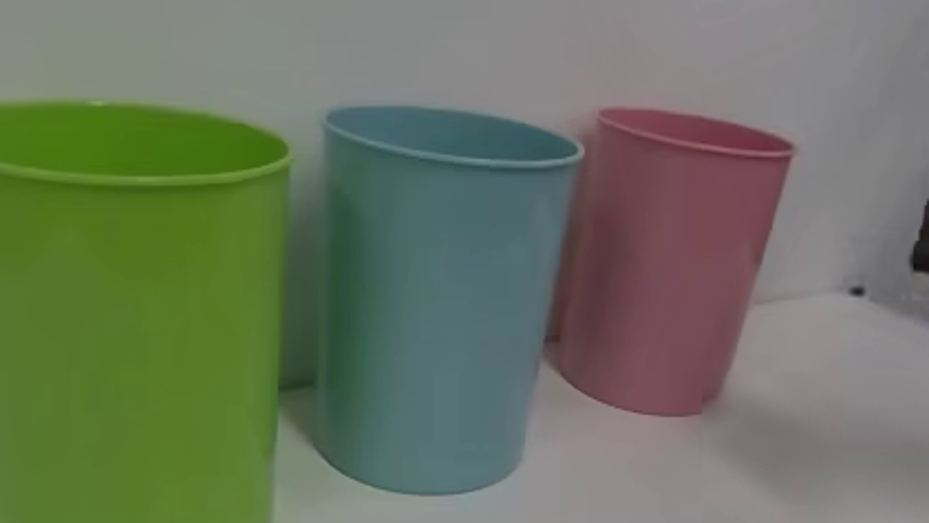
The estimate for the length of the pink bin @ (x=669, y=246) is 25.0 cm.
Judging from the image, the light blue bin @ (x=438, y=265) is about 25.8 cm long.
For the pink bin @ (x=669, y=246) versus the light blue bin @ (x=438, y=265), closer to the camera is the light blue bin.
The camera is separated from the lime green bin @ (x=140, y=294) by 35.8 cm.
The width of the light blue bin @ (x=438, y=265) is 13.3 cm.
